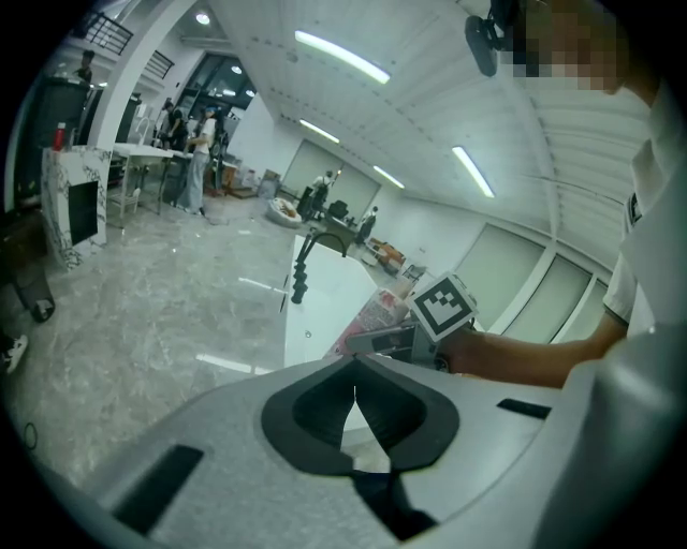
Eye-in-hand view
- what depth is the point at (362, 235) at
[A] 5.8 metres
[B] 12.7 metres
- [A]
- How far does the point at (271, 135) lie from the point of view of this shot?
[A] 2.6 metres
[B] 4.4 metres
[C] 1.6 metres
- [B]
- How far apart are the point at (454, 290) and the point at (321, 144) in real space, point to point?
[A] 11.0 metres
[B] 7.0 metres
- [B]
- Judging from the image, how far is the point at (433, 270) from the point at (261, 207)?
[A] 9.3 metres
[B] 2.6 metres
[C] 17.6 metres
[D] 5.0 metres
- [D]
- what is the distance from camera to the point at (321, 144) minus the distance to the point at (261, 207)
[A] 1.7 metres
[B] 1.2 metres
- [B]
